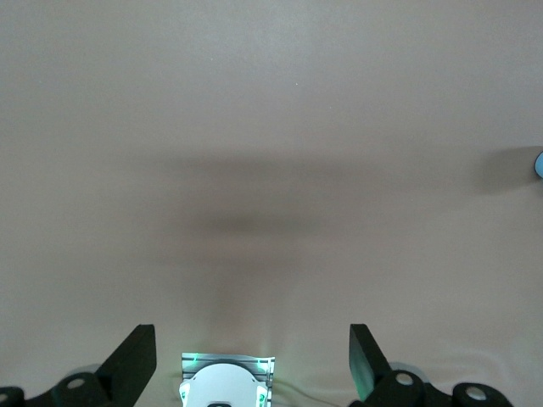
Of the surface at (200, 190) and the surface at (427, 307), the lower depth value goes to the surface at (200, 190).
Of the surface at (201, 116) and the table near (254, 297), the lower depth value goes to the surface at (201, 116).
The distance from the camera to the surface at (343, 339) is 0.646 m.
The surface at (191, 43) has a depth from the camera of 0.461 m.
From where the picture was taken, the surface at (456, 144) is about 0.519 m away.
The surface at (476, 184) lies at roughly 0.542 m from the camera.
